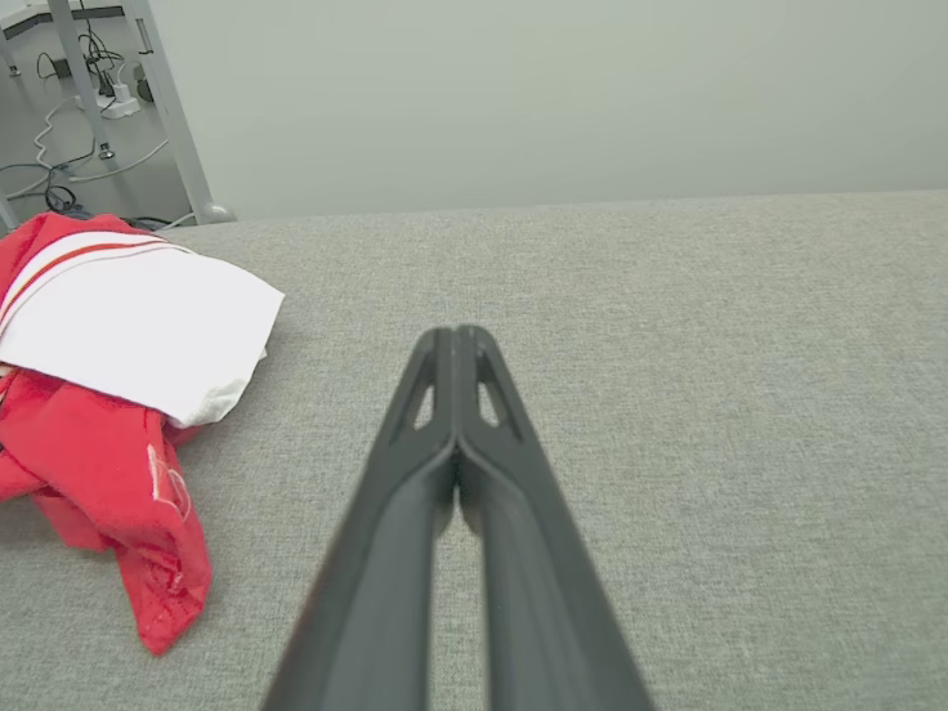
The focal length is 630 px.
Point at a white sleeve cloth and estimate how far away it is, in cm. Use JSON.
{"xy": [147, 323], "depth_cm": 28.4}
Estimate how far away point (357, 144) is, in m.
0.685
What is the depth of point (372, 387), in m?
0.310
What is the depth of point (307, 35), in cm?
61.8
